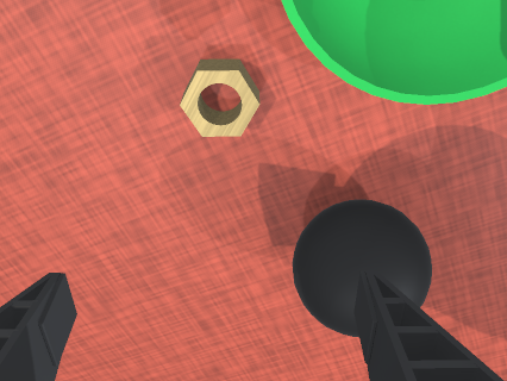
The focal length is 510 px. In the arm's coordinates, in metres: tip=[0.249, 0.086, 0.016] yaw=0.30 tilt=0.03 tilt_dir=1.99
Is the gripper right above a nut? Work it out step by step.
Nut: at (212, 117)
Where the gripper would land: (230, 122)
Error right in the picture ≈ -0.006 m
Error up in the picture ≈ 0.006 m
Picture right, in the arm's axes = (cos(yaw), sin(yaw)) = (cos(0.30), sin(0.30)) = (0.955, 0.296)
Picture up, in the arm's axes = (-sin(yaw), cos(yaw)) = (-0.296, 0.955)
Move = error right × picture right + error up × picture up = -0.006 × (0.955, 0.296) + 0.006 × (-0.296, 0.955) = (-0.008, 0.004) m
Target = tip + move = (0.249, 0.086) + (-0.008, 0.004) = (0.241, 0.090) m
Distance to move = √((-0.008)² + 0.004²) = 0.009 m
Lined up (within 0.02 m)? 0.009 < 0.02, so yes
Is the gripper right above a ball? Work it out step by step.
Ball: at (352, 250)
Where the gripper would land: (230, 122)
Error right in the picture ≈ 0.046 m
Error up in the picture ≈ -0.031 m
Picture right, in the arm's axes = (cos(yaw), sin(yaw)) = (cos(0.30), sin(0.30)) = (0.955, 0.296)
Picture up, in the arm's axes = (-sin(yaw), cos(yaw)) = (-0.296, 0.955)
Move = error right × picture right + error up × picture up = 0.046 × (0.955, 0.296) + (-0.031) × (-0.296, 0.955) = (0.053, -0.016) m
Target = tip + move = (0.249, 0.086) + (0.053, -0.016) = (0.302, 0.070) m
Distance to move = √(0.053² + (-0.016)²) = 0.055 m
Lined up (within 0.02 m)? 0.055 ≥ 0.02, so no
